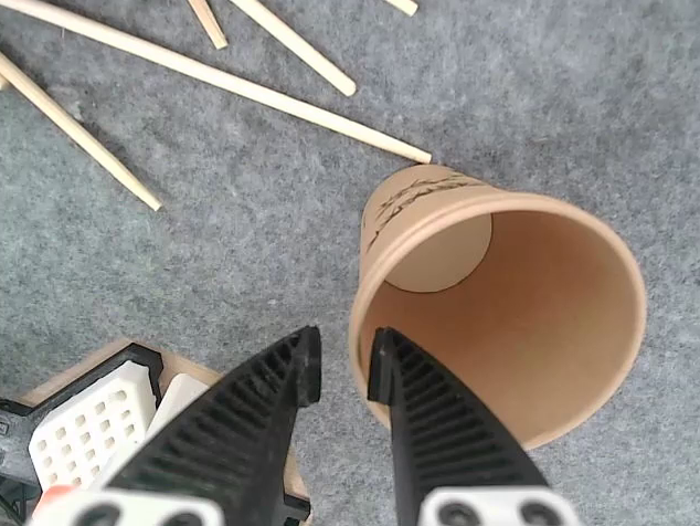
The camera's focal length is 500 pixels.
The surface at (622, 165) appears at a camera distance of 8.1 in.
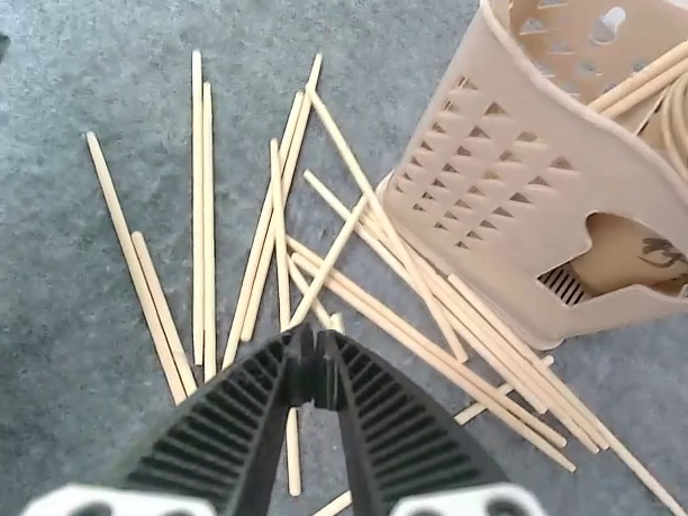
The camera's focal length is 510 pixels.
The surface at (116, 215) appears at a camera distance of 10.8 in.
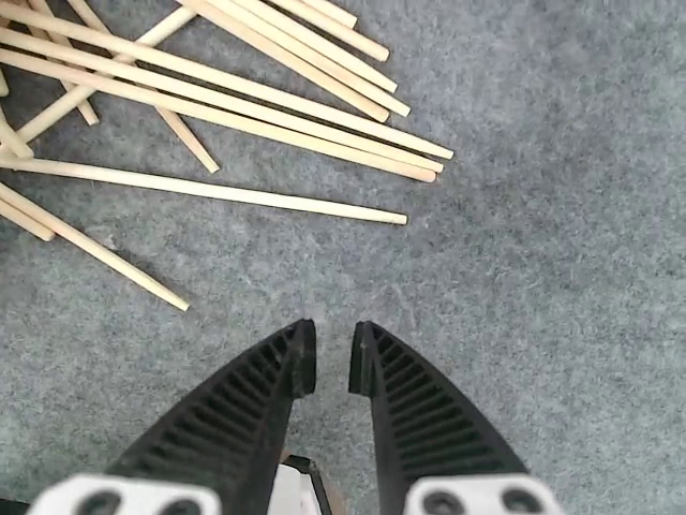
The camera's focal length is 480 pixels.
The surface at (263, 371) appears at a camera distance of 4.4 in.
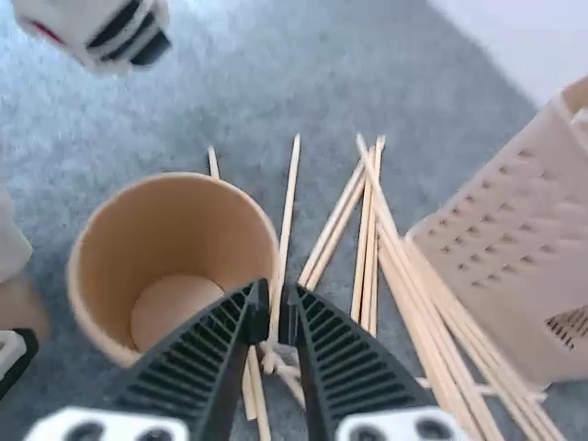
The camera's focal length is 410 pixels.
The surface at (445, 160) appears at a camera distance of 14.8 in.
